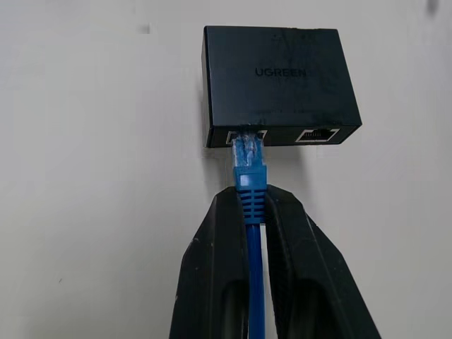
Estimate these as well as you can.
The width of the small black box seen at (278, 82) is 0.058 m.
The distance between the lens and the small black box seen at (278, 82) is 0.104 m.
